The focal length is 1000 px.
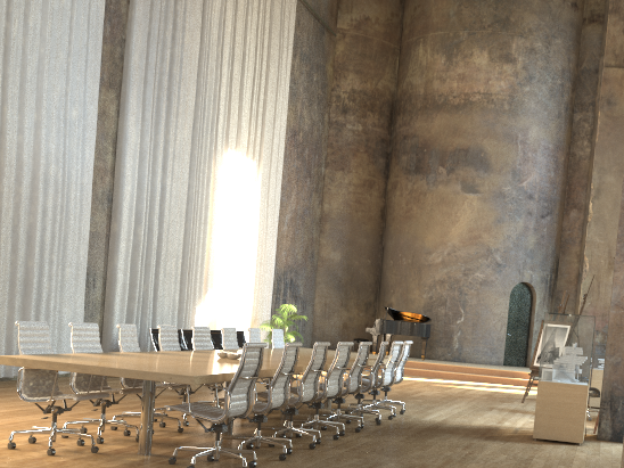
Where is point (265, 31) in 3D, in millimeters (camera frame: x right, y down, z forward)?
(-948, -4275, 22532)

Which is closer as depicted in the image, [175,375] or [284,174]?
[175,375]

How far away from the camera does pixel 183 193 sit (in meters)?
18.9

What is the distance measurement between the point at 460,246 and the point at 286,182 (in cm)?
502

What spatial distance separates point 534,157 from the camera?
87.8ft

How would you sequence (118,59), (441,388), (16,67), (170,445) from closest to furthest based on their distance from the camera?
(170,445) < (16,67) < (118,59) < (441,388)

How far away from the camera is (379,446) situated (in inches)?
391

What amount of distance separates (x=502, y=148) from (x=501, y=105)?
3.65 ft

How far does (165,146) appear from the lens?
59.4 ft

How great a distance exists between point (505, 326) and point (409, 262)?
3130 millimetres

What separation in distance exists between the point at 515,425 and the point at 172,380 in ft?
23.9

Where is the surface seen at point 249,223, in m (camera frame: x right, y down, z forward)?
(-1.33, -0.20, 22.16)

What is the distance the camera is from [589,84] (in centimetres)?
2788

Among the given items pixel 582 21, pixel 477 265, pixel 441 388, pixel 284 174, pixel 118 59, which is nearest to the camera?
pixel 118 59

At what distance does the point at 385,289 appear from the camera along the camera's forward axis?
28101 millimetres

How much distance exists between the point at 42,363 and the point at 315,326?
66.4 feet

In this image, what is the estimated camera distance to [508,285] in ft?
86.5

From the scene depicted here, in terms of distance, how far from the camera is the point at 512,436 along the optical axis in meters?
11.9

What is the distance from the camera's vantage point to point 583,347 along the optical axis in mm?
49812

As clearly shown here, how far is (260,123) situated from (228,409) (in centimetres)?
1546

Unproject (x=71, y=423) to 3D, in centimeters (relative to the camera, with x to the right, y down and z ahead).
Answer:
(-213, 168, 893)

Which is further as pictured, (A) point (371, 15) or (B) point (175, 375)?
(A) point (371, 15)

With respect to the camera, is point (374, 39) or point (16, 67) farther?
point (374, 39)
